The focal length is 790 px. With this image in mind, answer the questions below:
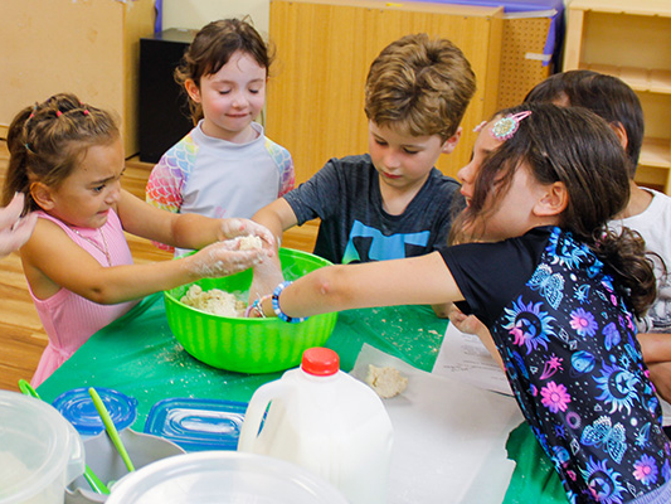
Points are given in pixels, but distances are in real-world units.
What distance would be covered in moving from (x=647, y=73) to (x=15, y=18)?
3.23 m

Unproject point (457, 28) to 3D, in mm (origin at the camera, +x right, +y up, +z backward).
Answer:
(528, 966, -3389)

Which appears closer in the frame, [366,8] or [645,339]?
[645,339]

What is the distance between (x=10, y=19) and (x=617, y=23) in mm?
3106

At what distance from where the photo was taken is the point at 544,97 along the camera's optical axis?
1382 millimetres

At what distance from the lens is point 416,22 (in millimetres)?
3446

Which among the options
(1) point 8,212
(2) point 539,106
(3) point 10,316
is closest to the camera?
(1) point 8,212

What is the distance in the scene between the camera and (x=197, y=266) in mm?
1217

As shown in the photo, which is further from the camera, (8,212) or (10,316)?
(10,316)

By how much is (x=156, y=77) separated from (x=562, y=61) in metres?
2.02

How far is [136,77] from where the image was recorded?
4160 millimetres

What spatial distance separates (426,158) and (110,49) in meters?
3.02

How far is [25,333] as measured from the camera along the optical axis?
2503 millimetres

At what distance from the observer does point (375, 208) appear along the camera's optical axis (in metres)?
1.56

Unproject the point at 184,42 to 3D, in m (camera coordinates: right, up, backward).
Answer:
(-0.77, 1.07, -4.03)

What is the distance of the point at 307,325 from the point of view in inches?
44.0

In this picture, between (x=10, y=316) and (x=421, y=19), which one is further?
(x=421, y=19)

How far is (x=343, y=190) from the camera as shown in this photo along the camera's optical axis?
160 centimetres

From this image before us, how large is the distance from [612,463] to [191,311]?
0.59 m

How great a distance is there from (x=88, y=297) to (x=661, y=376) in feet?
3.00

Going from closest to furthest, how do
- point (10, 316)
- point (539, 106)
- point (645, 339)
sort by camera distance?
1. point (539, 106)
2. point (645, 339)
3. point (10, 316)

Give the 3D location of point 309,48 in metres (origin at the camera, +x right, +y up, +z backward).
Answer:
(-0.12, 0.93, -3.62)

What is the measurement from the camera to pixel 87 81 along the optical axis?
413 centimetres
